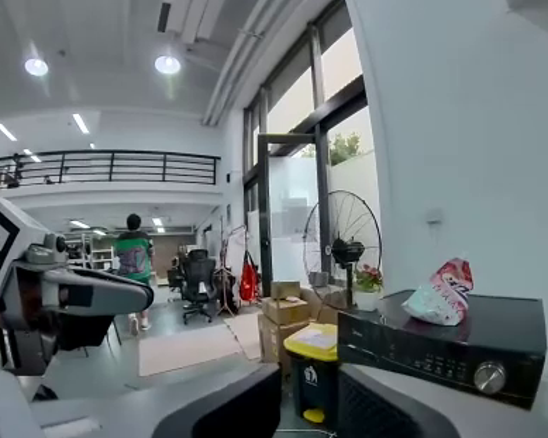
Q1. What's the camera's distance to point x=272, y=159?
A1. In camera coordinates, point x=272, y=159 has a depth of 246.3 cm.

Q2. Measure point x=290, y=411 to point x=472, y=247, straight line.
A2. Point x=290, y=411 and point x=472, y=247 sit about 143.9 cm from each other.

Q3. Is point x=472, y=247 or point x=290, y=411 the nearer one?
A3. Checking point x=472, y=247 against point x=290, y=411, the one with less depth is point x=472, y=247.

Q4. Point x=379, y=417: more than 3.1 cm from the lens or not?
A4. Yes

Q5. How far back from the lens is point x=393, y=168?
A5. In this image, the depth of point x=393, y=168 is roughly 126.0 cm.

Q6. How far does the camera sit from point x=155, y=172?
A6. The distance from the camera to point x=155, y=172 is 463.7 cm.

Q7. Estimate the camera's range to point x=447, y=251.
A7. The distance between the camera and point x=447, y=251 comes out to 89.9 cm.

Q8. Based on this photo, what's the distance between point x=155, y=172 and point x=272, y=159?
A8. Between point x=155, y=172 and point x=272, y=159, the distance is 344.2 cm.

